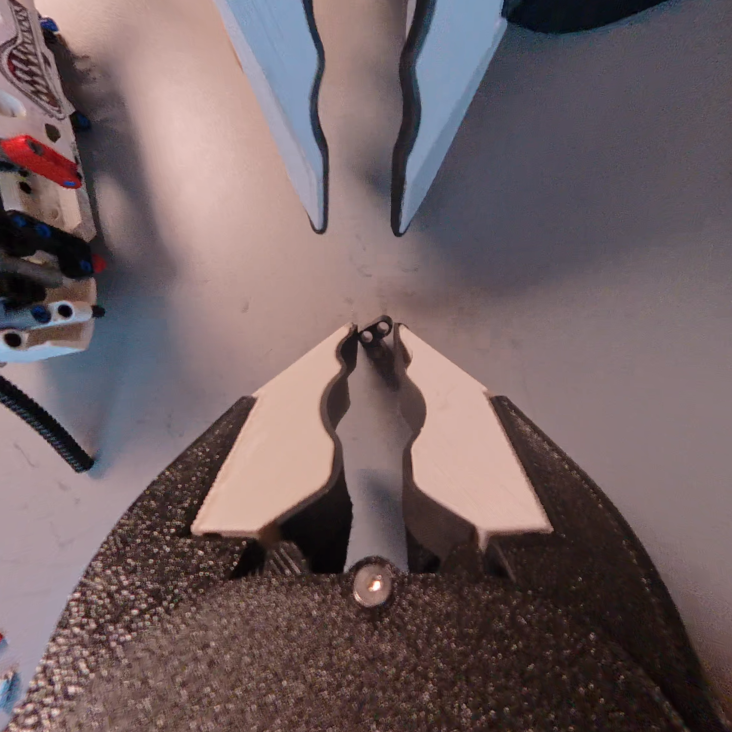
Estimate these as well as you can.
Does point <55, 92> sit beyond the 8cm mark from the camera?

yes

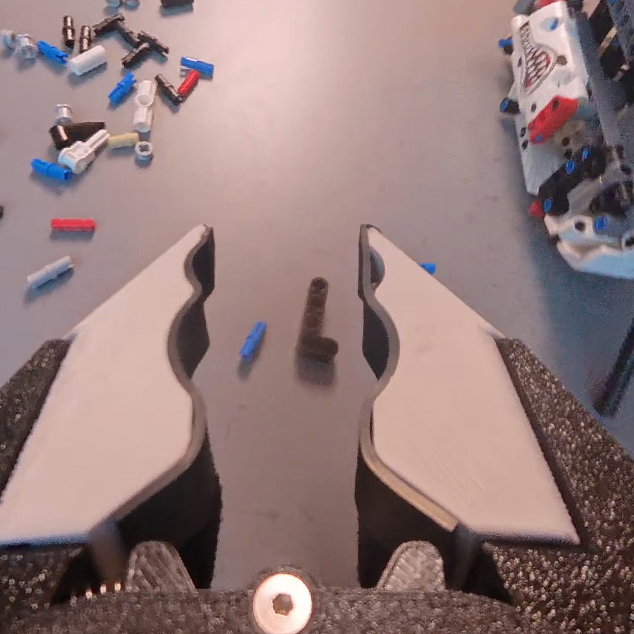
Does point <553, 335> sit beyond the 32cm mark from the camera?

no

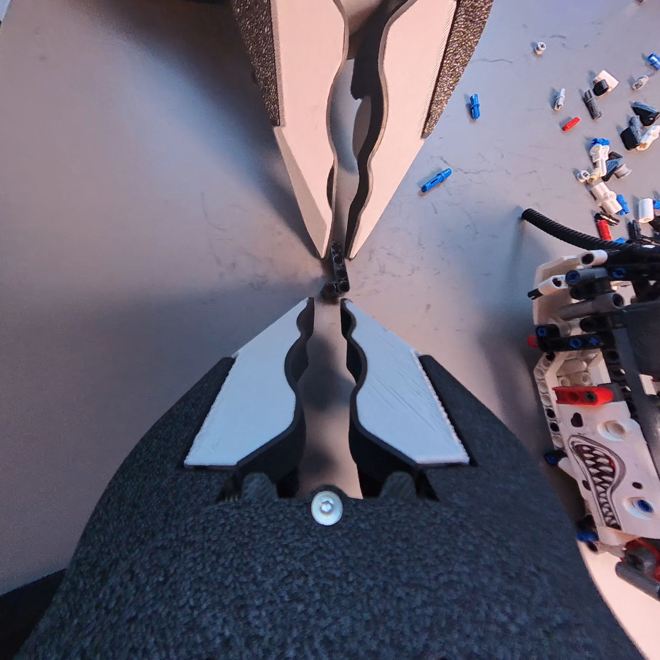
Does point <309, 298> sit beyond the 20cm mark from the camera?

no

